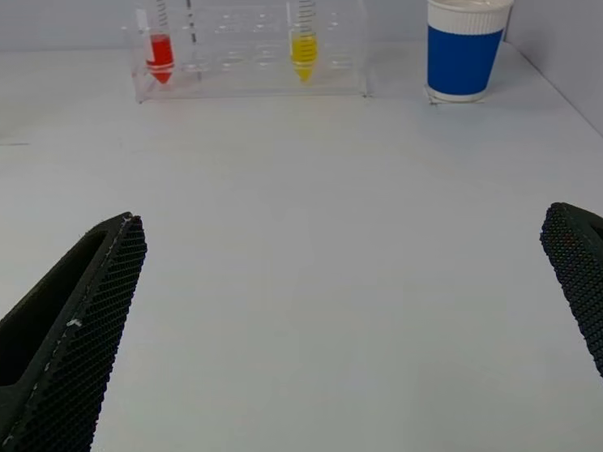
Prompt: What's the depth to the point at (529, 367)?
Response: approx. 25.5 cm

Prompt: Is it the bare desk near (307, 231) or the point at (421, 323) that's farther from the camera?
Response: the bare desk near (307, 231)

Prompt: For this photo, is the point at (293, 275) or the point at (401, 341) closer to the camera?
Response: the point at (401, 341)

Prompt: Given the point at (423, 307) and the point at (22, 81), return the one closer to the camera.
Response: the point at (423, 307)

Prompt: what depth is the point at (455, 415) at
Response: approx. 23.4 cm

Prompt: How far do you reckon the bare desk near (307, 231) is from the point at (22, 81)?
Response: approx. 43.5 cm

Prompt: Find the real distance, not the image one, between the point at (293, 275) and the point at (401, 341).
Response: approx. 7.8 cm

